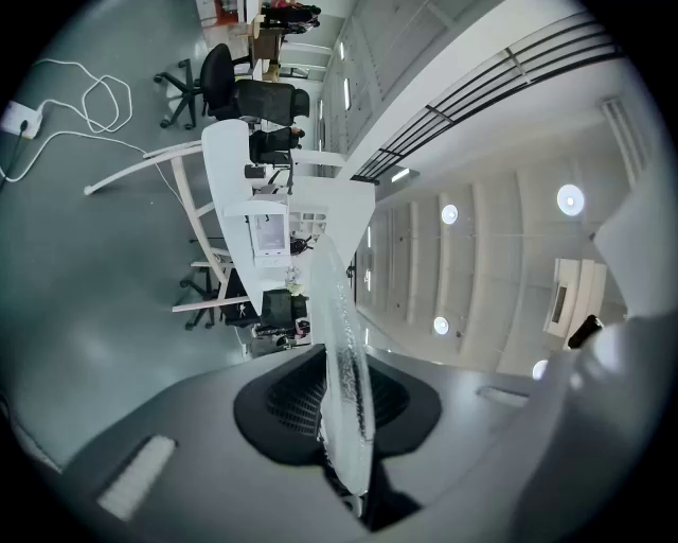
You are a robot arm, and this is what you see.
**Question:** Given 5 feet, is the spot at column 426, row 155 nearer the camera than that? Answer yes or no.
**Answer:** No.

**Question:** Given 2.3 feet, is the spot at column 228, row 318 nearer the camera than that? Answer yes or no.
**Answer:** No.

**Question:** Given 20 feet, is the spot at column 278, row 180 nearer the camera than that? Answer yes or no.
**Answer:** Yes.

